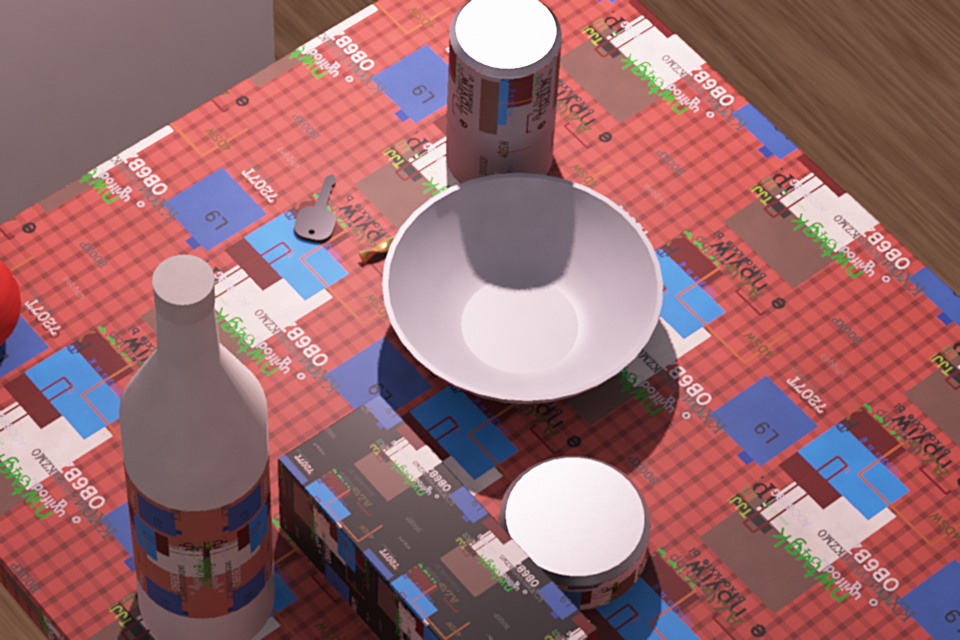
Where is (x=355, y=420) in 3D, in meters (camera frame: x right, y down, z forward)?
(-0.069, 0.056, 1.836)

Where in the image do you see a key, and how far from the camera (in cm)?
(317, 216), 200.2 cm

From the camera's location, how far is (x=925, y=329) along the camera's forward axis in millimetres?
1971

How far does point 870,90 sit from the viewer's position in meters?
3.13

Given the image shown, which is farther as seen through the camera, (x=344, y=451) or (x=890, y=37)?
(x=890, y=37)

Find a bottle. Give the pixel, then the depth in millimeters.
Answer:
[197, 471], 1677 millimeters

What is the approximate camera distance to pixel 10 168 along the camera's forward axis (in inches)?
99.72

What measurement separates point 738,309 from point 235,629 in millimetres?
374

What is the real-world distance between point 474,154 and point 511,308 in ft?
0.32

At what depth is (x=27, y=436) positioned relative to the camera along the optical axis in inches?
75.13

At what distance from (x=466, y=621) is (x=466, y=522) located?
6.2 centimetres

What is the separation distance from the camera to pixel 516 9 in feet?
6.38

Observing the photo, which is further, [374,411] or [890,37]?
[890,37]

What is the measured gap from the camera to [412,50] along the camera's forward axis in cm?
208.3

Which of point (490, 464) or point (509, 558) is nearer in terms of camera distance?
point (509, 558)

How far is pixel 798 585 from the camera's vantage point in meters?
1.87

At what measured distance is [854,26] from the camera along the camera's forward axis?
3.17 metres

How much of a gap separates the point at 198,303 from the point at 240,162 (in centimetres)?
43.8

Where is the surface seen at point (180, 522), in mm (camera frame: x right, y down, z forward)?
(-155, 105, 1716)
